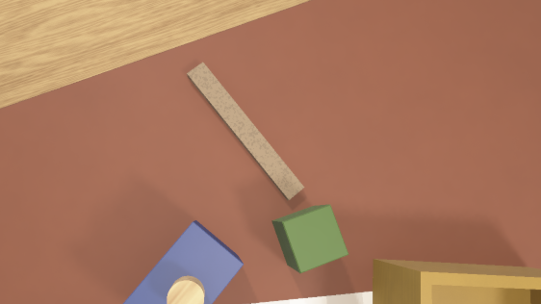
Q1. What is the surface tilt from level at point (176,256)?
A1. 0°

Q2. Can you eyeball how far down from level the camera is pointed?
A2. 74°

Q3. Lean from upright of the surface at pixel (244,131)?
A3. 90°

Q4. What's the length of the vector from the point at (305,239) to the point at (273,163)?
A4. 0.07 meters

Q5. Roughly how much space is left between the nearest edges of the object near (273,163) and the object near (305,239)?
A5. 0.01 meters

